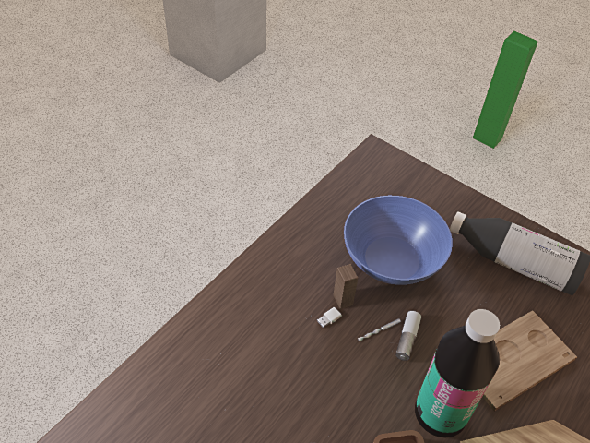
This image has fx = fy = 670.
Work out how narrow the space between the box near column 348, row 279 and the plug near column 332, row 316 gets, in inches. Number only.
0.3
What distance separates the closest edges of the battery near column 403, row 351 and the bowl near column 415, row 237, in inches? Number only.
1.4
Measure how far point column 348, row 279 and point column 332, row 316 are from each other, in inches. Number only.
2.5
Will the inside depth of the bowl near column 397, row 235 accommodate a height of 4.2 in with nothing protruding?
No
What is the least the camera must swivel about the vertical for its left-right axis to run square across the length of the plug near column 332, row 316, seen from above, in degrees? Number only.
48
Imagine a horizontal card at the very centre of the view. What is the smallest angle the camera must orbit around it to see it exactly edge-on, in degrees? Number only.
50
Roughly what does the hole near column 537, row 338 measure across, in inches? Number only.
1.0
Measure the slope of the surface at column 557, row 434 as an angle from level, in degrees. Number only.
47
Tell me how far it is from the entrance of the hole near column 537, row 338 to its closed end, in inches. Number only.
0.2
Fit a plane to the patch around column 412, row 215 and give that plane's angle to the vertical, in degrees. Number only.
31
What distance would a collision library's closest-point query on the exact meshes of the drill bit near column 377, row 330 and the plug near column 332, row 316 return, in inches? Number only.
1.5
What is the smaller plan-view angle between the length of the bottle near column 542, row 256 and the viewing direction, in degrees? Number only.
63
